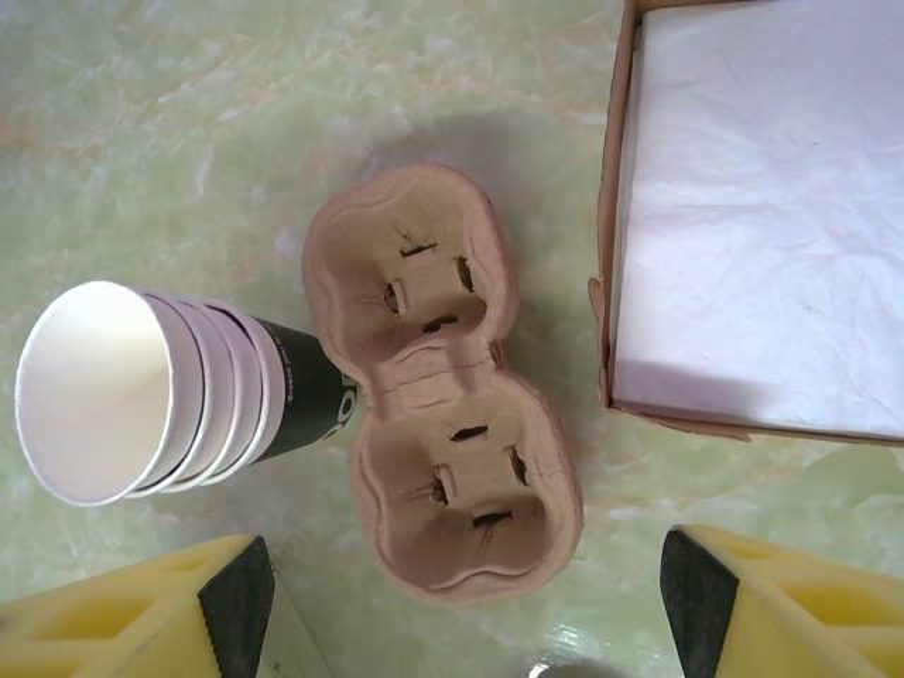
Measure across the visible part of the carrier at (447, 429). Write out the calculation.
Physical size ≈ 21.1 cm
Edges: (371, 178), (498, 595)
Size in pixels = √((498 − 371)² + (595 − 178)²) = 436 px
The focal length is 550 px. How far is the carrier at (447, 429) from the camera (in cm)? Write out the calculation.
Depth = focal length × physical size / size in pixels = 550 × 21.1 / 436 = 26.6 cm
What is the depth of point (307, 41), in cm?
39.1
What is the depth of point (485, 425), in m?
0.30
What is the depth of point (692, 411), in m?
0.26
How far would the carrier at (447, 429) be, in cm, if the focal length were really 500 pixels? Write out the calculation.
Depth = focal length × physical size / size in pixels = 500 × 21.1 / 436 = 24.2 cm
